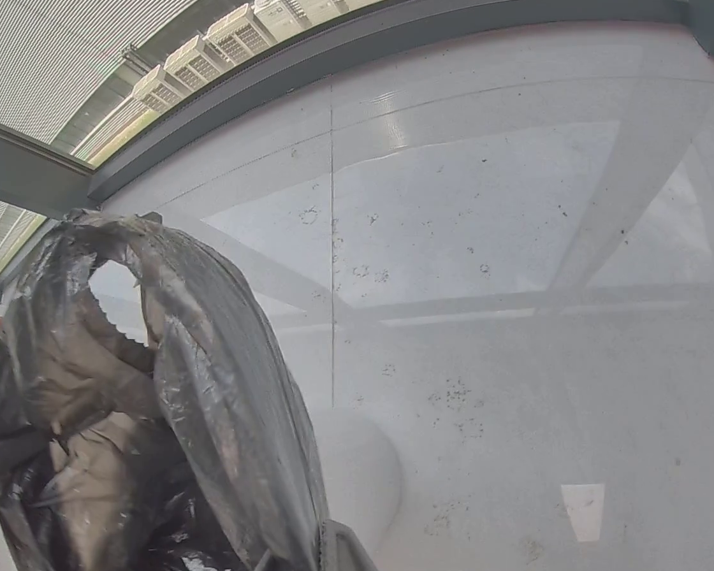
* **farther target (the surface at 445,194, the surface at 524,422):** surface at 445,194
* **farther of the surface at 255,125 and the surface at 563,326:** surface at 255,125
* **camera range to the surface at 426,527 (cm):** 33.6
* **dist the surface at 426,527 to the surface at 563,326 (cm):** 29.5
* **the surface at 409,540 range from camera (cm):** 33.7
